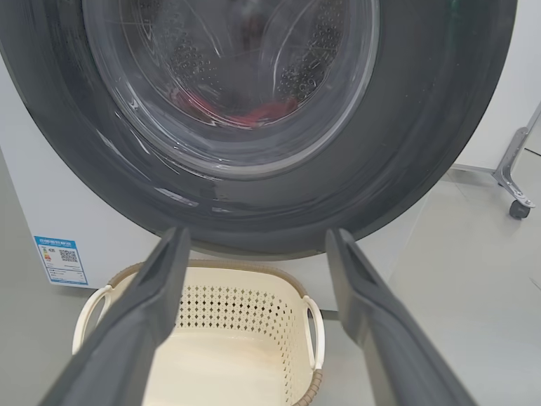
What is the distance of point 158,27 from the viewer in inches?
15.07

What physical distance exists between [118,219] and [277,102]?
278 mm

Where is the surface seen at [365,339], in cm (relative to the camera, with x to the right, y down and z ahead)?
(2.1, 3.0, 7.9)

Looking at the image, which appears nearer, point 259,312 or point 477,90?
point 477,90

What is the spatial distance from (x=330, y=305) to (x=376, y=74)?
39.5 cm

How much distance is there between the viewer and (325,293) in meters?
0.59

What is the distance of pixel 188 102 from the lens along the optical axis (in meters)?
0.44

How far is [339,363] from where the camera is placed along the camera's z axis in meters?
0.57

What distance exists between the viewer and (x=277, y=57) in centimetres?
40.9

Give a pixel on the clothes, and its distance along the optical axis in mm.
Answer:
(268, 112), 444 mm

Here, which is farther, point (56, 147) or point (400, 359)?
point (56, 147)

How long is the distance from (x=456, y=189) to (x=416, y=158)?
0.89m

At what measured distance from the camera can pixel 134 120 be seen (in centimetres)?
40.1

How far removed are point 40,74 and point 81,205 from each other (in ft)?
0.63

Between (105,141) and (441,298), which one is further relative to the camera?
(441,298)

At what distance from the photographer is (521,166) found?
4.337 ft

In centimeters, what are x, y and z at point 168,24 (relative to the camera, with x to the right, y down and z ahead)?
(-11.8, -20.5, 38.4)

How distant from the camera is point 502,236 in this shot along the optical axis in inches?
36.71
